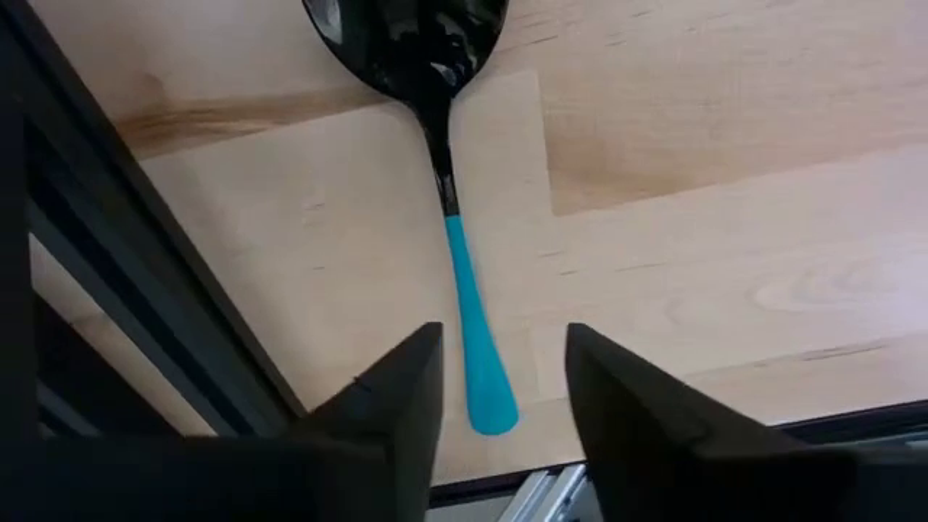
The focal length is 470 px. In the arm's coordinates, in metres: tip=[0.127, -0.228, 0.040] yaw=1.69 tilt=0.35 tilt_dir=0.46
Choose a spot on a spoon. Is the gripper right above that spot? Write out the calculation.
Spoon: at (461, 276)
Spot straight below the gripper: (477, 217)
Gap right in the image ≈ -0.006 m
Gap up in the image ≈ -0.021 m
Image right, in the arm's axes = (cos(yaw), sin(yaw)) = (cos(1.69), sin(1.69)) = (-0.119, 0.993)
Image up, in the arm's axes = (-sin(yaw), cos(yaw)) = (-0.993, -0.119)
Move = gap right × image right + gap up × image up = -0.006 × (-0.119, 0.993) + (-0.021) × (-0.993, -0.119) = (0.022, -0.003) m
Target = tip + move = (0.127, -0.228) + (0.022, -0.003) = (0.149, -0.231) m
Distance to move = √(0.022² + (-0.003)²) = 0.022 m
Lined up (within 0.02 m)? 0.022 ≥ 0.02, so no
